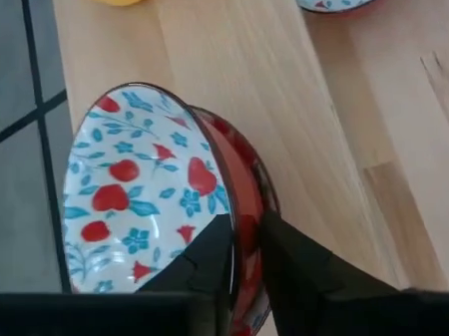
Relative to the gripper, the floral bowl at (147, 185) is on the left.
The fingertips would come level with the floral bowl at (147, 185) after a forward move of five centimetres.
